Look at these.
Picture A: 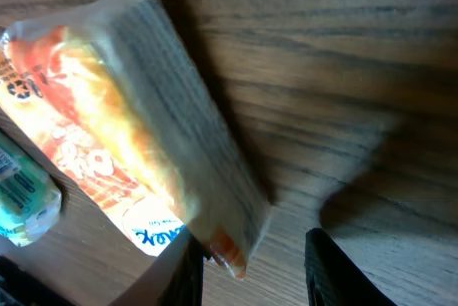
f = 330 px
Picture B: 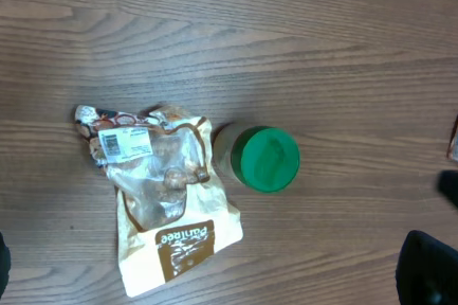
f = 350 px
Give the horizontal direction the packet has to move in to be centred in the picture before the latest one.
right

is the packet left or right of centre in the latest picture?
left

